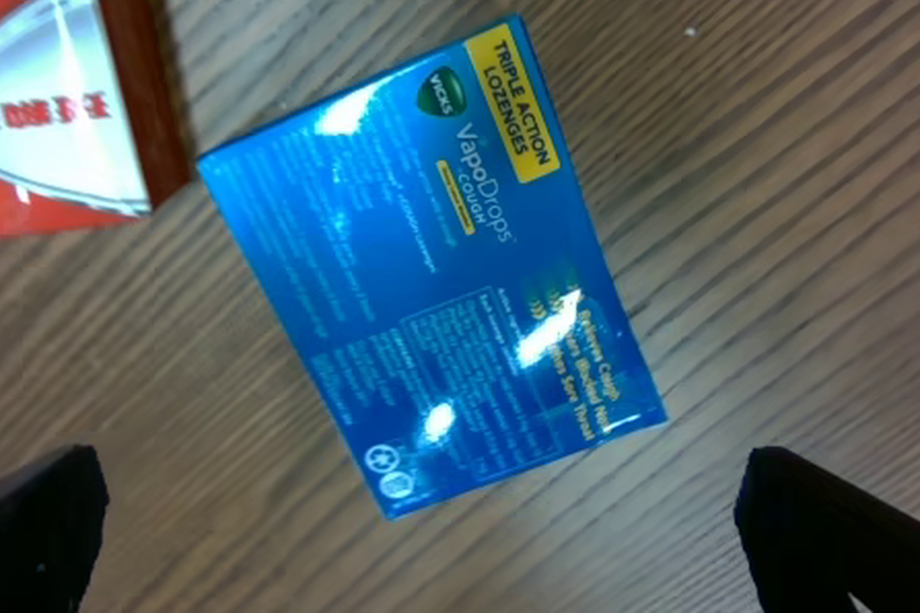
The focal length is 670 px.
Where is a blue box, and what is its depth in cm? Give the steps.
Location: (429, 264)
Opposite edges: (284, 330), (591, 218)
Span in pixels = √((591 − 284)² + (330 − 218)²) = 327 px
Real span ≈ 8.0 cm
Depth = focal length × real span / span in pixels = 670 × 8.0 / 327 = 16.4 cm
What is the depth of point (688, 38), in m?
0.172
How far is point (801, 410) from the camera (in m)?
0.206
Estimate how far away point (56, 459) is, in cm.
8.6
